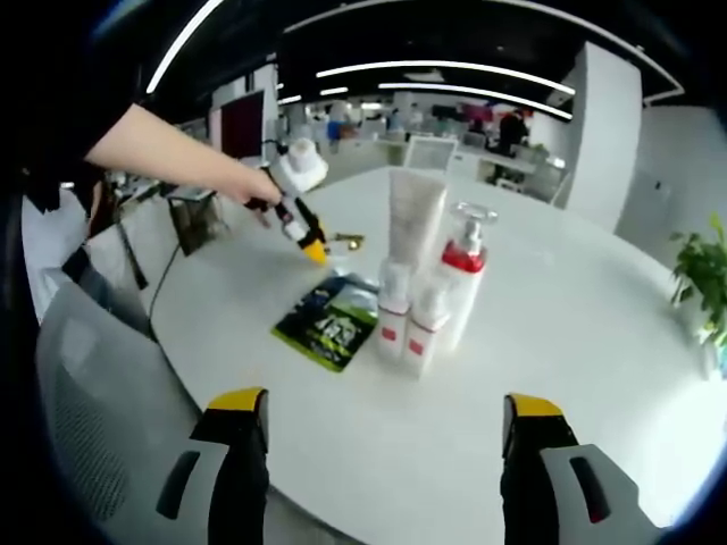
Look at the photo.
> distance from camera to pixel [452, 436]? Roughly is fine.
19 cm.
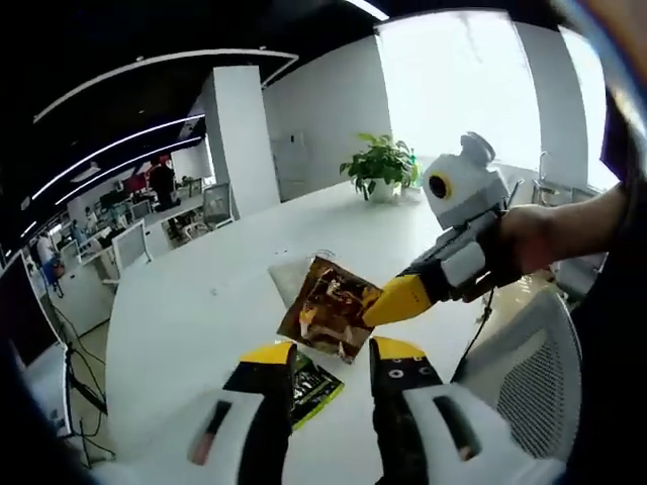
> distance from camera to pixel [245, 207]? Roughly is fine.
282 cm.
